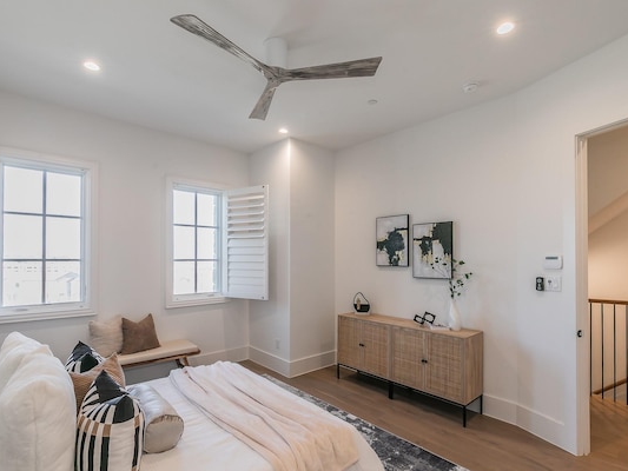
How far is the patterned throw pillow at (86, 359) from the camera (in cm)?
189.4
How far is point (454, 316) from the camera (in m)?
3.090
